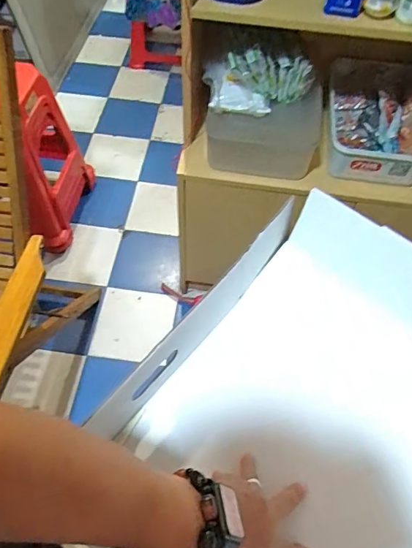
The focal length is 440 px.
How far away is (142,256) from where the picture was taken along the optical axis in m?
1.56

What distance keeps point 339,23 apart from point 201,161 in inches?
15.36

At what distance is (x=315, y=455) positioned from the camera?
20.54 inches

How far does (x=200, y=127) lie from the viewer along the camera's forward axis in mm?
1024

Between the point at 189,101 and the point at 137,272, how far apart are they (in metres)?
0.72

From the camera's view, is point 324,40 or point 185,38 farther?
point 324,40

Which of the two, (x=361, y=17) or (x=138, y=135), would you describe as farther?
(x=138, y=135)

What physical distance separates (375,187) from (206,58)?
18.80 inches

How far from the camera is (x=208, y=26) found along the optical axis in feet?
2.72

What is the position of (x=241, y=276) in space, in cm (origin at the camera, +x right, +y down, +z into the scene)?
(4.4, 0.3, 54.6)

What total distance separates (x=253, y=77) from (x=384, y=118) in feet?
1.06

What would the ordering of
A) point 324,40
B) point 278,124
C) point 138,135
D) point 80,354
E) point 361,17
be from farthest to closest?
point 138,135
point 80,354
point 324,40
point 278,124
point 361,17

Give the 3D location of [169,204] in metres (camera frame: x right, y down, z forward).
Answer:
(-0.137, -0.261, 1.616)

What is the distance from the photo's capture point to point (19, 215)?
0.99 meters

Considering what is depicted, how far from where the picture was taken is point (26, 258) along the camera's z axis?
97.6 centimetres

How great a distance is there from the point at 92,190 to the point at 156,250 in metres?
0.35

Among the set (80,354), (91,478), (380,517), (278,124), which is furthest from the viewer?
(80,354)

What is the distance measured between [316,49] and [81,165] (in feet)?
2.89

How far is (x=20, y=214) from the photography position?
98.8 centimetres

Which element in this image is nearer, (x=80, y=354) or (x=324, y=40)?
(x=324, y=40)

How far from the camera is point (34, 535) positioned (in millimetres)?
252

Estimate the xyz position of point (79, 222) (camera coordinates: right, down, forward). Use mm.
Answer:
(-469, -191, 1605)

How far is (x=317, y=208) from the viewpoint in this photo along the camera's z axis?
0.55 meters
